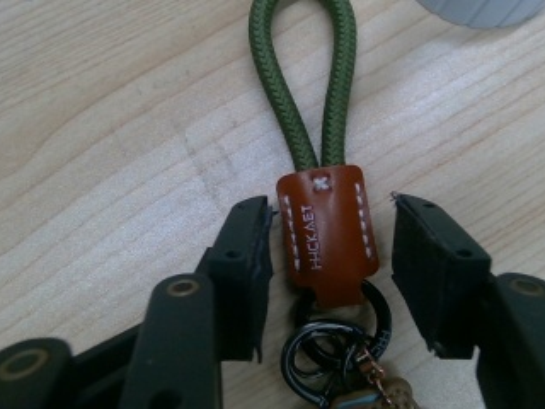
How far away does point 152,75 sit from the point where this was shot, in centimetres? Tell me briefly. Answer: In this image, the depth of point 152,75 is roughly 12.0 cm.
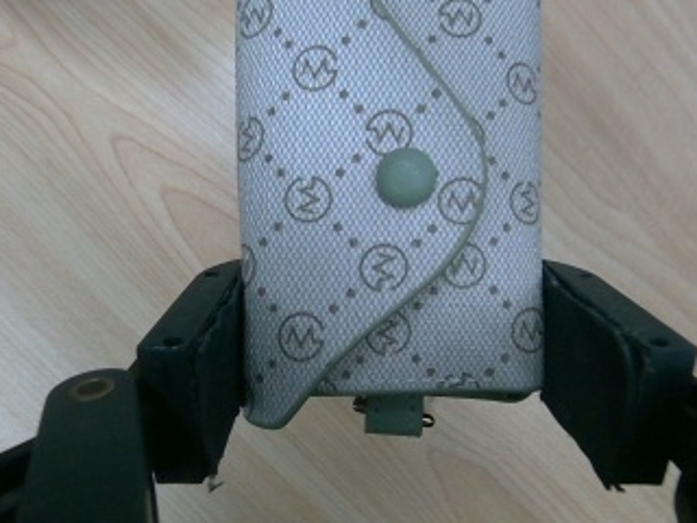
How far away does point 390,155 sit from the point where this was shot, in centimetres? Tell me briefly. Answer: In this image, the depth of point 390,155 is roughly 8.1 cm.
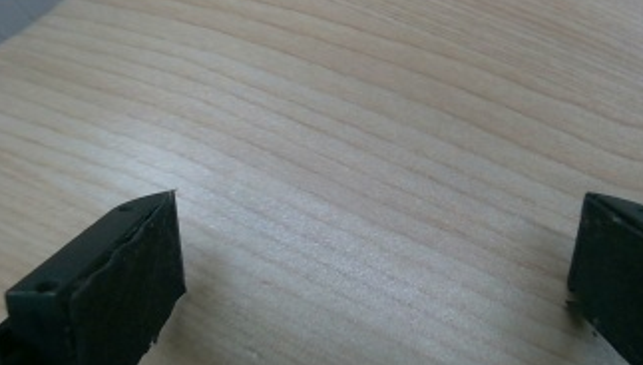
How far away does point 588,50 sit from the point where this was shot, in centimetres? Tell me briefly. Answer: In this image, the depth of point 588,50 is roughly 12.2 cm.
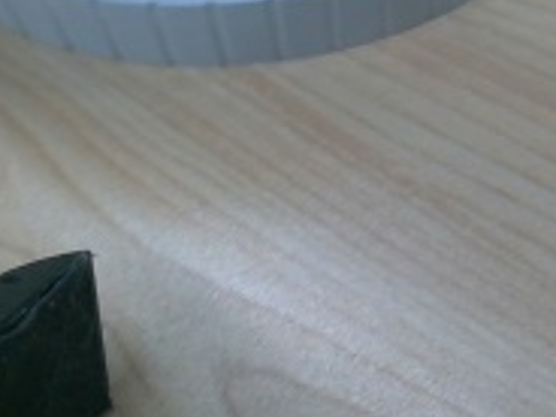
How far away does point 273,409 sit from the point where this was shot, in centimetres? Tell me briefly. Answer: In this image, the depth of point 273,409 is roughly 9.4 cm.
